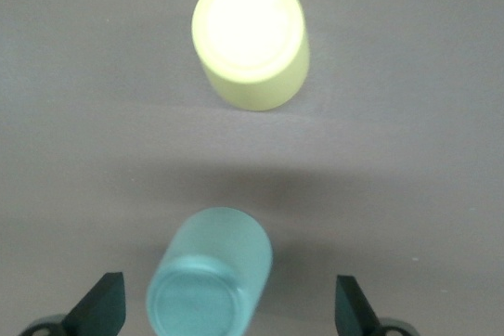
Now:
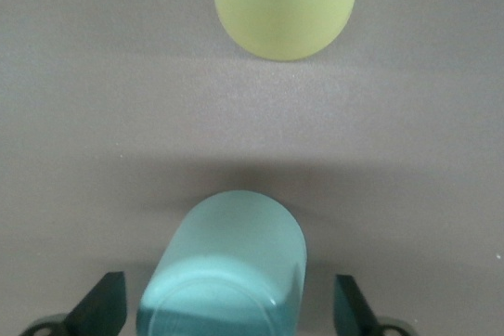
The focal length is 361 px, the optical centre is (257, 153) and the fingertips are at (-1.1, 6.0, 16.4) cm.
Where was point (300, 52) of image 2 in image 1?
[266, 107]
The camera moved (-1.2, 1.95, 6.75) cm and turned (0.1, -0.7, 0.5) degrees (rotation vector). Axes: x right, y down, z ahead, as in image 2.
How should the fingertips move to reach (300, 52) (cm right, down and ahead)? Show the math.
Match in image 1: (266, 107)
Lens distortion: small
Without the rotation = (266, 107) rotated by (-0.1, 0.7, -0.5) degrees = (270, 108)
Disparity in y = 108 - 52 = 56 px
Pixels from centre = 108 - 153 = -45 px
Depth = (focal length · move down - pixels from centre · move ahead) / disparity = (361 · 1.95 - (-45) · 6.75) / 56 = (703.95 - (-303.75)) / 56 = 1007.7 / 56 = 18.0 cm
Right of the camera = (x - centre x) · depth / focal length = (300 - 257) · 18.0 / 361 = 2.1 cm
Down from the camera = (y - centre y) · depth / focal length = (52 - 153) · 18.0 / 361 = -5.0 cm
Offset = (right, down, depth) - fingertips = (2.1, -5.0, 18.0) - (-1.1, 6.0, 16.4) = (3.2, -11.0, 1.6) cm
Between the fingers? no
